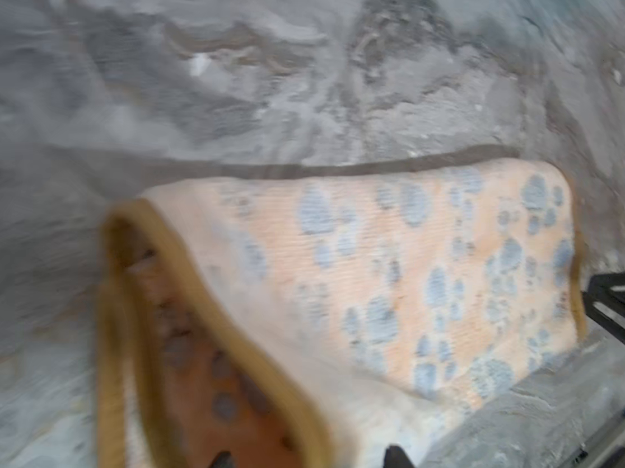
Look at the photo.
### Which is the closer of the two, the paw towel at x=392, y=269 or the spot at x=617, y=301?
paw towel at x=392, y=269

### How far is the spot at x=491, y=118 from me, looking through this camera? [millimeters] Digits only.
337

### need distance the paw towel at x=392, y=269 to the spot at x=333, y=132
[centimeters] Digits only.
8.9

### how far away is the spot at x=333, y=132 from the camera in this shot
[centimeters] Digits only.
24.2

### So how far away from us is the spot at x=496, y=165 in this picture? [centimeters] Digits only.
29.0

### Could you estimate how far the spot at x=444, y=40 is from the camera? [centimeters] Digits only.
30.8

